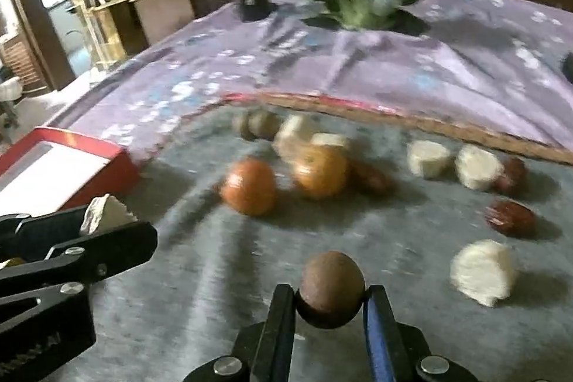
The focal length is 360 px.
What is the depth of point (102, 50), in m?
1.82
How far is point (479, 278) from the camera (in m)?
0.16
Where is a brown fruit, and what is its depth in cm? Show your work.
Pixel: (330, 295)
Opposite edges: (323, 328), (340, 252)
Size in pixels = √((340 − 323)² + (328 − 252)²) = 78 px
Actual size ≈ 2.6 cm
Depth = focal length × actual size ÷ size in pixels = 360 × 2.6 ÷ 78 = 12.0 cm
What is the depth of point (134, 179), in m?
0.27
